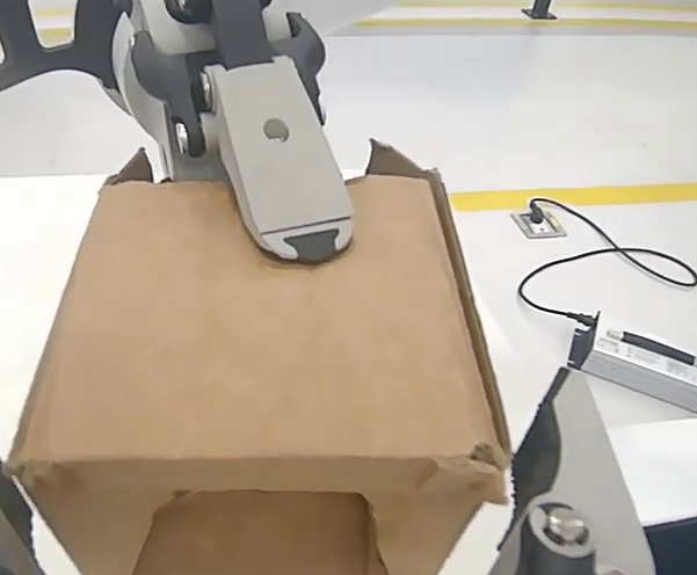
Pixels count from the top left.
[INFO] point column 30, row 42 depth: 0.2 meters.
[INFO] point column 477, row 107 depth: 2.3 meters.
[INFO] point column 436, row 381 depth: 0.1 meters.
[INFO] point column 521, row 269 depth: 1.5 meters.
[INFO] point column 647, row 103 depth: 2.4 meters.
